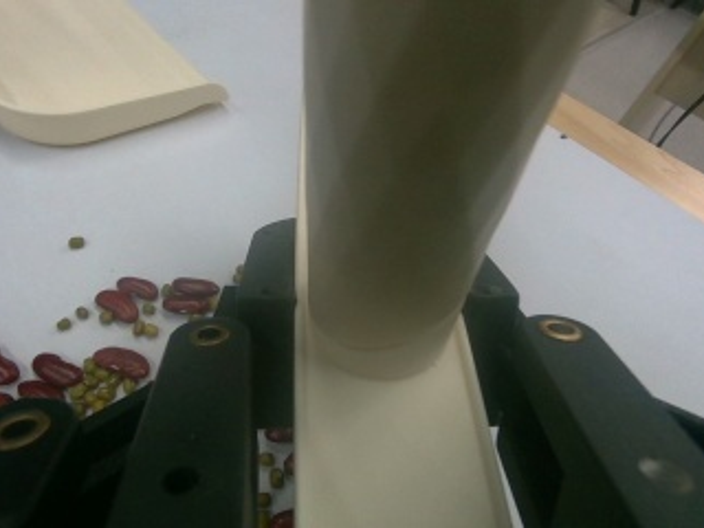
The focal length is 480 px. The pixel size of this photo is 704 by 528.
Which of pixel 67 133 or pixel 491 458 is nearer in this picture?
pixel 491 458

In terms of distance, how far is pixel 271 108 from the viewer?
0.255 m

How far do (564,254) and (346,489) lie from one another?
199mm

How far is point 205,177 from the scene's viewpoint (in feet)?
0.693

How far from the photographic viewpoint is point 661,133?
49.61 inches

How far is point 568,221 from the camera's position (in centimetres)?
25.0

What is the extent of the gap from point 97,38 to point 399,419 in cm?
28.4

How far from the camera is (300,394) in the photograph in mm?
75

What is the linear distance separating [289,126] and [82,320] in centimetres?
14.2

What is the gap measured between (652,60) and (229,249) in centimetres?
264.0

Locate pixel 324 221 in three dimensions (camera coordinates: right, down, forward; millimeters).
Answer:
(-4, -6, 65)

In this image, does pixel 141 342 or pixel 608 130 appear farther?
pixel 608 130

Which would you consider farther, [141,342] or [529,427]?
[141,342]

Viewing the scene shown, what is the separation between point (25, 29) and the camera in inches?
9.88

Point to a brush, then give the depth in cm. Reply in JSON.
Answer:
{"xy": [430, 166], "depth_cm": 5.3}

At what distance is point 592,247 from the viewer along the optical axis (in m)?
0.241

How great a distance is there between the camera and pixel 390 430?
72 millimetres

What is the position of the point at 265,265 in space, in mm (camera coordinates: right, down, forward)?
(-17, 0, 92)
